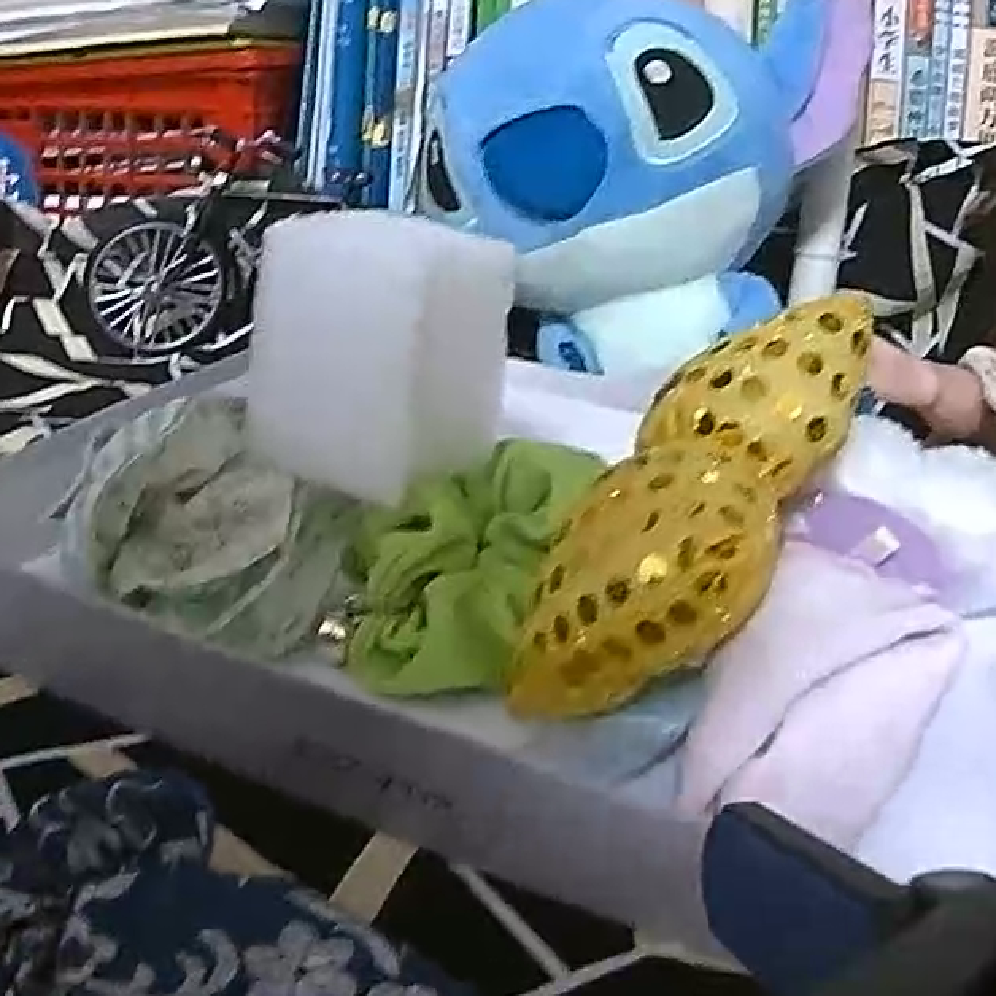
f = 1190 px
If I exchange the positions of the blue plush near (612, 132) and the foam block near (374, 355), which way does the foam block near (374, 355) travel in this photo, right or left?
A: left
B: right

B

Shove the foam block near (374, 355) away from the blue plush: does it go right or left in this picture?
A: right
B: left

B

